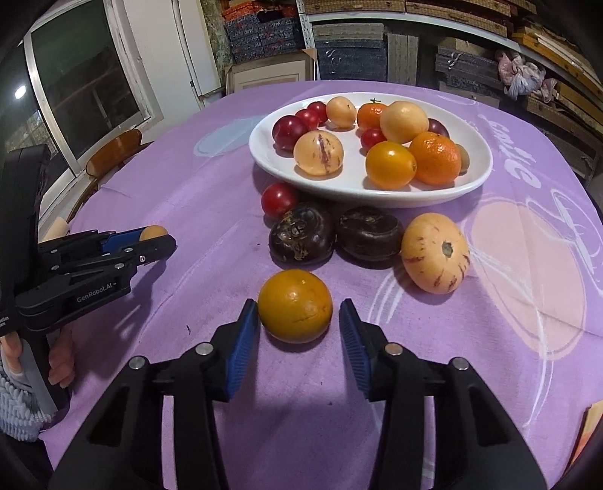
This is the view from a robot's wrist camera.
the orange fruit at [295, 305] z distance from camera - 10.4cm
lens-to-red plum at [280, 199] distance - 16.6cm
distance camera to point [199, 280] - 16.2cm
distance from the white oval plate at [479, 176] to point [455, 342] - 12.7cm
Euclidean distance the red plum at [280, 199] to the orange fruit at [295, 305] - 8.9cm
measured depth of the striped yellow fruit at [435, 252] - 10.8cm
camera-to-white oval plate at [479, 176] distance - 13.5cm
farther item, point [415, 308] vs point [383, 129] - point [383, 129]
